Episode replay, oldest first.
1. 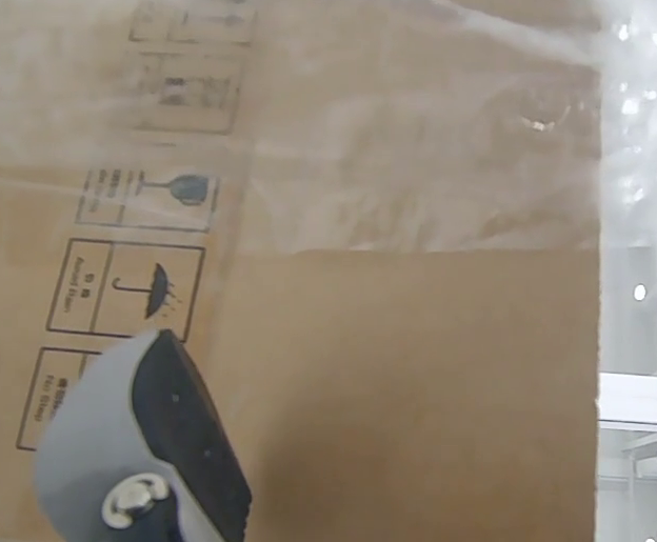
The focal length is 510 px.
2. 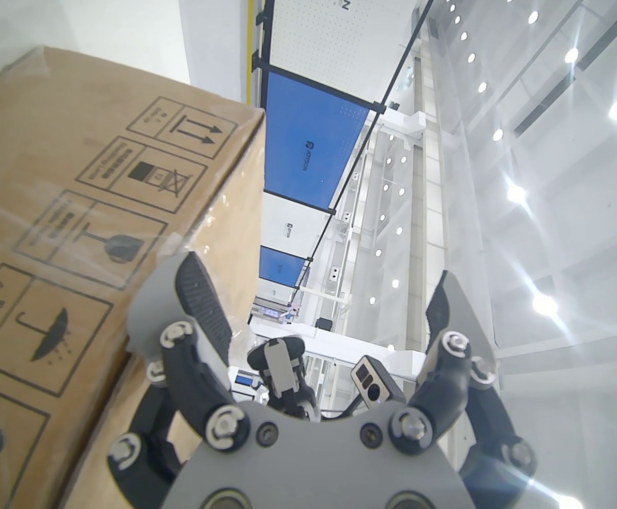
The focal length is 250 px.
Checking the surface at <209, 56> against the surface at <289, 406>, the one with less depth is the surface at <289, 406>.
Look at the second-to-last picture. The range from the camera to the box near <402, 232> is 14.0 cm.
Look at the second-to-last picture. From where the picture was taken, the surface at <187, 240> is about 17.9 cm away.
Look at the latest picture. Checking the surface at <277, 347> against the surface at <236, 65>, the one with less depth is the surface at <277, 347>.
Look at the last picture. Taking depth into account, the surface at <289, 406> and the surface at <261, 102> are 262.3 cm apart.
